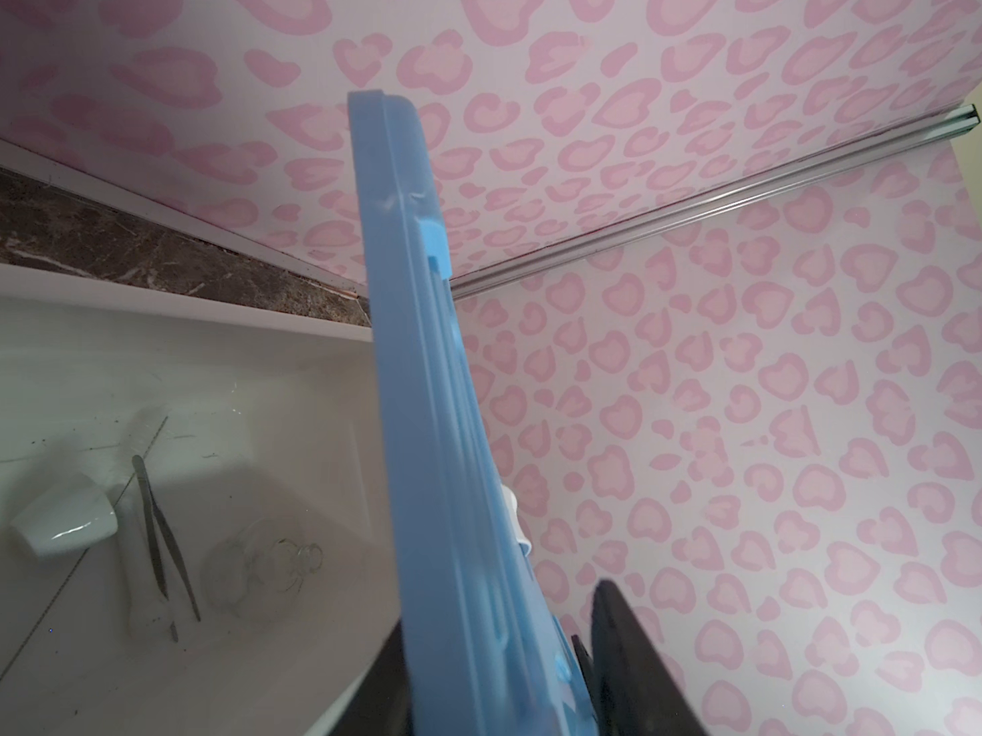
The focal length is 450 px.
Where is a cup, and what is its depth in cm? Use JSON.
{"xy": [69, 518], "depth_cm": 27.5}
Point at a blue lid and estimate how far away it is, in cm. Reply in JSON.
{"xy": [497, 685], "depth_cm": 6.0}
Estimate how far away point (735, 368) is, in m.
0.746
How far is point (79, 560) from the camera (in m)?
0.303
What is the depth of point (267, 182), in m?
0.462
